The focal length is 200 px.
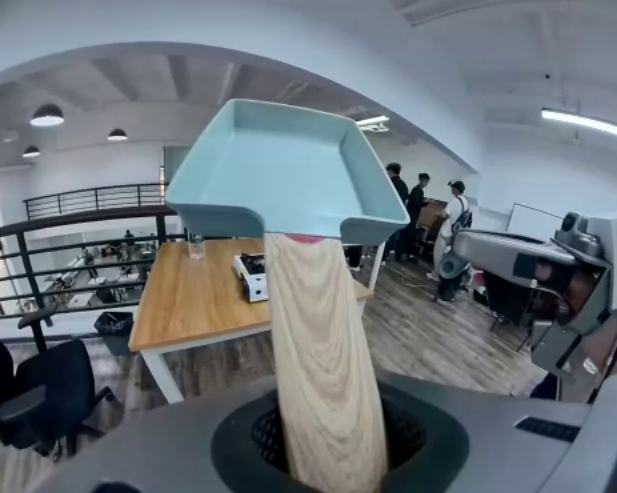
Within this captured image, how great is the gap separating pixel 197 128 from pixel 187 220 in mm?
6687

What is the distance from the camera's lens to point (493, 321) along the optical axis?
1.932 meters

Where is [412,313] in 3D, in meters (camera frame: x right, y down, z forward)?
(1.203, 0.770, 2.070)

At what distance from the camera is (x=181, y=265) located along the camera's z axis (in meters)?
0.978

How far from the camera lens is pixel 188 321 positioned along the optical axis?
1.974 feet

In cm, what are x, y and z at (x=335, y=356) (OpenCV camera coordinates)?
(1.0, 4.3, 7.1)

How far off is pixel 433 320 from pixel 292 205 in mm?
2457

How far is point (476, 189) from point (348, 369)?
4762 mm

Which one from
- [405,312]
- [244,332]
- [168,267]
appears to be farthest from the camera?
[405,312]

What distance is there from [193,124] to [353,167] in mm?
6672

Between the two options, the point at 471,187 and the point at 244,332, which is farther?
the point at 471,187

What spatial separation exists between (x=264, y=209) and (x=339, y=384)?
10.3cm

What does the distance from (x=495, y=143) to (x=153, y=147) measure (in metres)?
8.018

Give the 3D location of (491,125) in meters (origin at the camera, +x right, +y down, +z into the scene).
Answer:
(3.358, -2.414, 2.693)

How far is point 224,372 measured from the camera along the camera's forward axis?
3.881 feet

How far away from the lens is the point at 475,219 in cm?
331.4

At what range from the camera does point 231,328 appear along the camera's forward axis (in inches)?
24.01

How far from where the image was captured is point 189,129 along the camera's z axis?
195.22 inches

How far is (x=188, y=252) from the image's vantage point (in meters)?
1.146

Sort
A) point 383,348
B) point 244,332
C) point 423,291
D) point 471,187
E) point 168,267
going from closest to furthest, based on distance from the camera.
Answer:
point 244,332, point 168,267, point 383,348, point 423,291, point 471,187

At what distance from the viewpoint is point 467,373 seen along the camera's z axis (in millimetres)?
1204

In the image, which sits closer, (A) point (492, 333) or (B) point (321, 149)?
(B) point (321, 149)

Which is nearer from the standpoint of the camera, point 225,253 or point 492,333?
point 225,253
